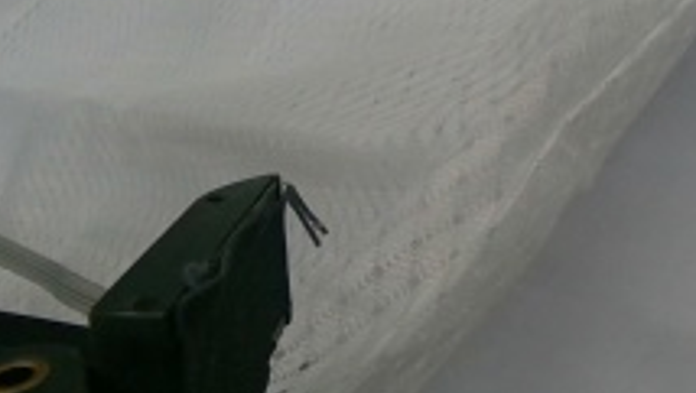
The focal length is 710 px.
<question>does the camera sit more than 4 in from the surface at [574, 34]
Answer yes or no.</question>
<answer>Yes</answer>
<question>Could you estimate how far the surface at [274, 138] is from the camera in inches?</question>
<answer>9.7 in.</answer>
<question>Check the photo: how much farther is the surface at [53, 40] than the surface at [50, 297] in inches?</question>
<answer>Close to 3.6 in.</answer>
<question>Which of the surface at [356, 50] or the surface at [60, 134] is the shorter distance from the camera?</question>
<answer>The surface at [356, 50] sits closer.</answer>
<question>How far is the surface at [453, 303] from me, looking through this camera in inches?</question>
<answer>7.2 in.</answer>
<question>How far apart are the surface at [453, 303] and the surface at [53, 40] in real space, point to point in inches?</question>
<answer>Close to 10.7 in.</answer>
